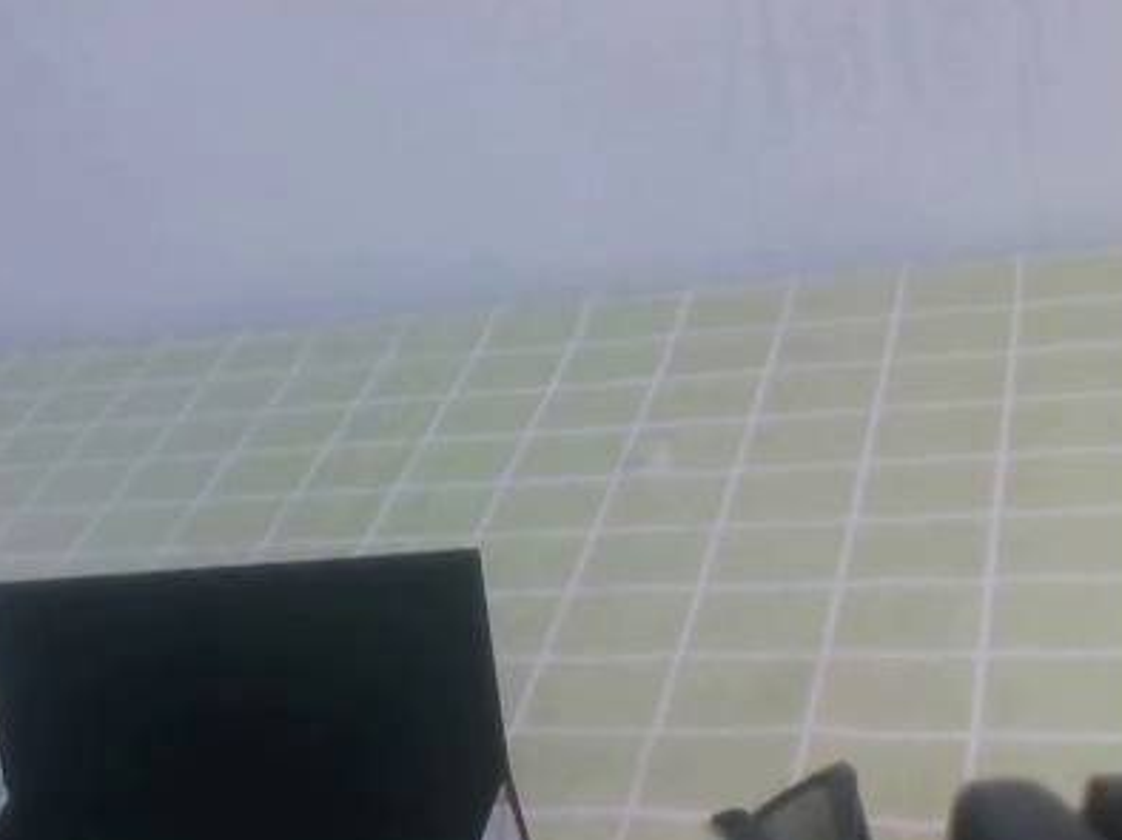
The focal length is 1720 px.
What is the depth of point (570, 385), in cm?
78.1
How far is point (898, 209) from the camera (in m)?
0.751
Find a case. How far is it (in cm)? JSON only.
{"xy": [237, 781], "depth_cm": 51.0}
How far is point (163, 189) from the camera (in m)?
0.864
